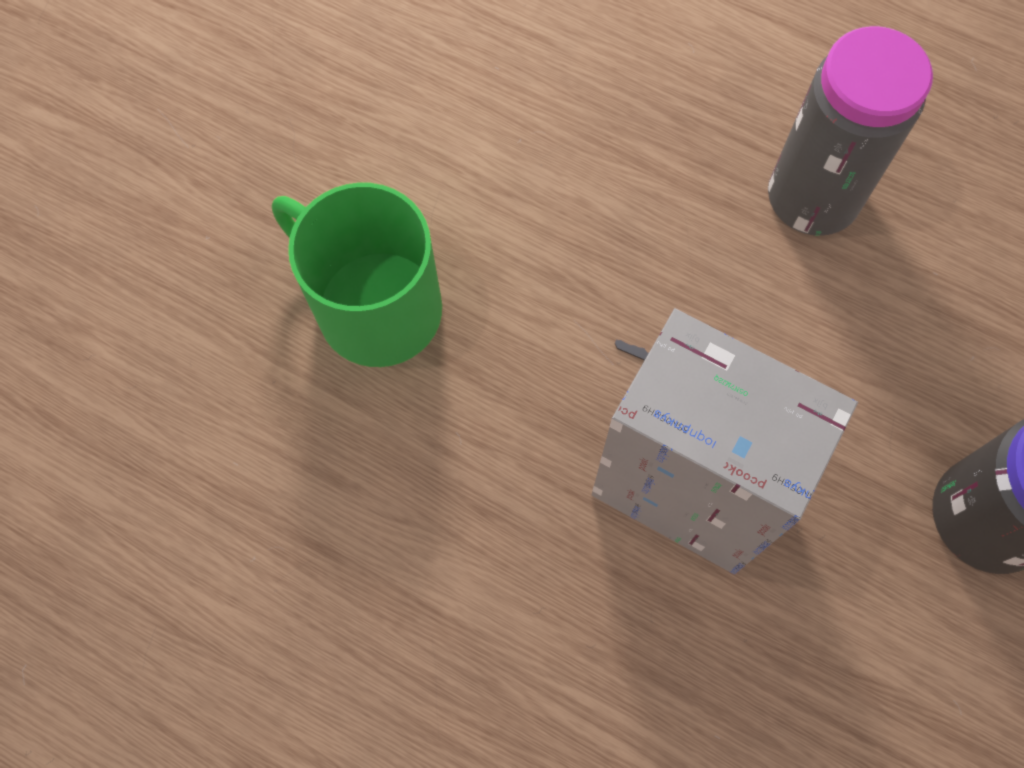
Depth-wise, how much farther is the mug at pixel (363, 268) than the box at pixel (718, 443) (inches)?
=> 8.3in.
Which is farther out, the spot at (39, 206) or the jar at pixel (849, 129)?
=> The spot at (39, 206).
i need the depth for the spot at (567, 421)
[inches]
=> 27.3in.
Work out how far the spot at (791, 33) is from the jar at pixel (849, 129). [inches]
=> 8.3in.
camera to the spot at (1009, 365) distance pls
[inches]
=> 27.6in.
